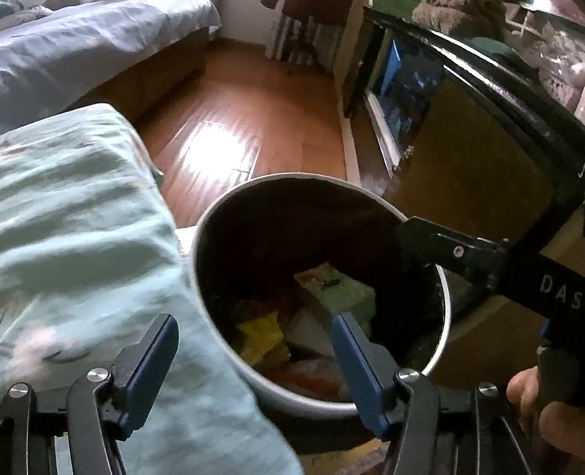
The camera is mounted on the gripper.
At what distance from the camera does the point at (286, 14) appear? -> Maybe 61.6 in.
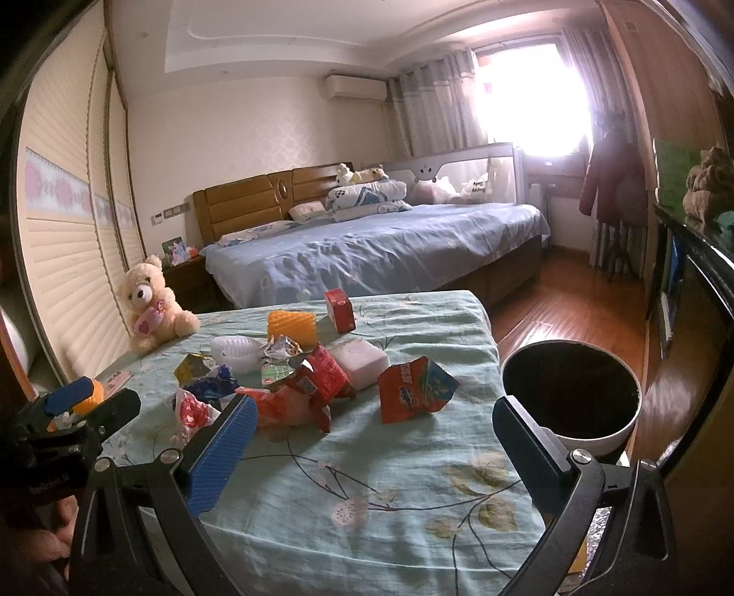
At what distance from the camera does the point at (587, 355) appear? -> Maybe 12.8 in.
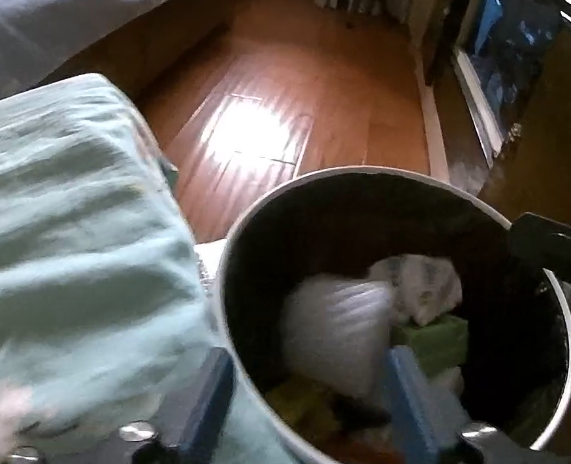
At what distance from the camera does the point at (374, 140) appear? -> Maybe 44.9 in.
